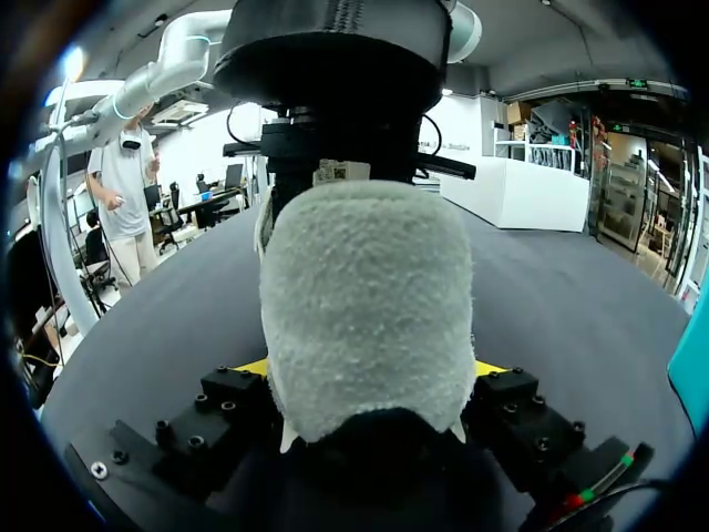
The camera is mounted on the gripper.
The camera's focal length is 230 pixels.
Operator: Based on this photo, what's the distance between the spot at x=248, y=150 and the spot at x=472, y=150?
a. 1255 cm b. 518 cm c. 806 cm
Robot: b. 518 cm
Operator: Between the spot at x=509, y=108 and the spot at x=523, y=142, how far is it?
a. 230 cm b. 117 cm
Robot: b. 117 cm
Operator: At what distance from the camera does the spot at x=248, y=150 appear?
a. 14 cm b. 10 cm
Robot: b. 10 cm
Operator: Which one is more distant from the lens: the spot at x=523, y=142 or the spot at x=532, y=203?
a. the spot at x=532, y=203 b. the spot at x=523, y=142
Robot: b. the spot at x=523, y=142
